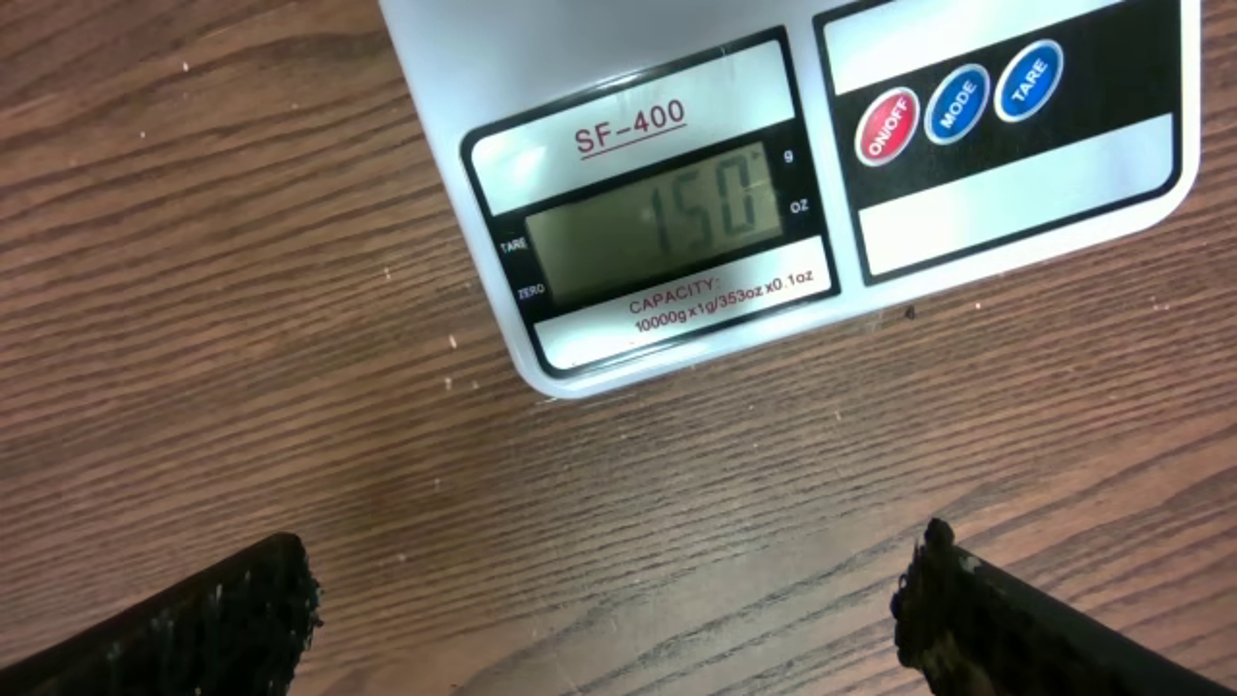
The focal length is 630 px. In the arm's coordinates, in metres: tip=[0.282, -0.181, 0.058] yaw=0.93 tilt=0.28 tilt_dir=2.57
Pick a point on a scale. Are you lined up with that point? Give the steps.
Scale: at (741, 167)
Going straight down, the gripper lands at: (623, 435)
Error right in the image: about 0.024 m
Error up in the image: about 0.064 m
Image right, in the arm's axes = (cos(yaw), sin(yaw)) = (cos(0.93), sin(0.93)) = (0.598, 0.802)
Image up, in the arm's axes = (-sin(yaw), cos(yaw)) = (-0.802, 0.598)
Move = error right * image right + error up * image up = 0.024 * (0.598, 0.802) + 0.064 * (-0.802, 0.598) = (-0.037, 0.058) m
New position = tip + move = (0.282, -0.181) + (-0.037, 0.058) = (0.245, -0.123) m
Distance to move = sqrt((-0.037)^2 + 0.058^2) = 0.069 m
Lined up (within 0.02 m)? 0.069 >= 0.02, so no
